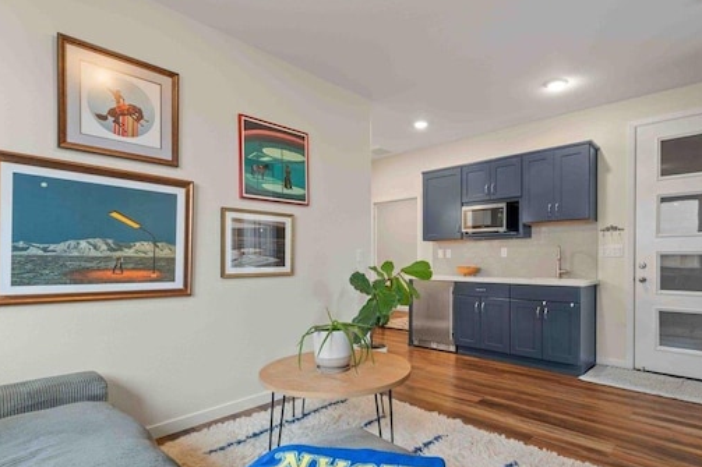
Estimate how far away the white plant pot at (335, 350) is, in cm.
202.3
